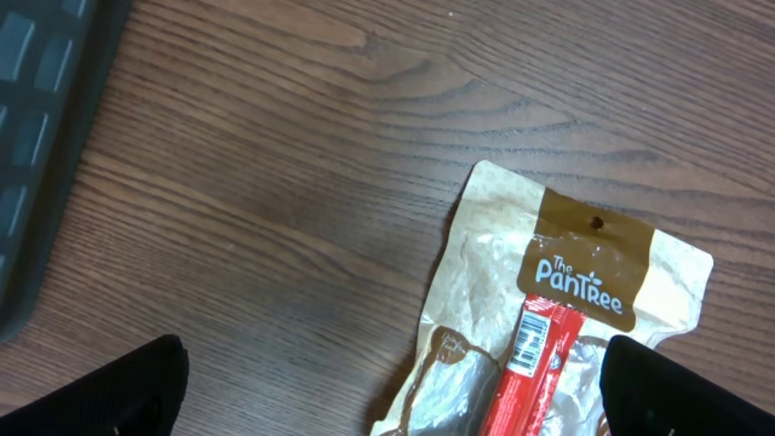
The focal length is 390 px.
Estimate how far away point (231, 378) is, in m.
0.242
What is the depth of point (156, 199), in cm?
23.3
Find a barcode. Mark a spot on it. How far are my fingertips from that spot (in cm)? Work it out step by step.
Where the fingertips would meet: pixel (384, 358), depth ≈ 9.5 cm
Barcode: pixel (534, 325), depth ≈ 21.0 cm
Forward = object depth − fingertip depth = 21.0 − 9.5 = 11.5 cm
Right of the fingertips ≈ 7.9 cm
Down from the fingertips ≈ 2.3 cm
Straight-line distance = √(forward² + right² + down²) = √(11.5² + 7.9² + 2.3²) = 14.1 cm
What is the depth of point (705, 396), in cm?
6.6
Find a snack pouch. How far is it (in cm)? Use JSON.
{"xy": [537, 244], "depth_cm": 21.9}
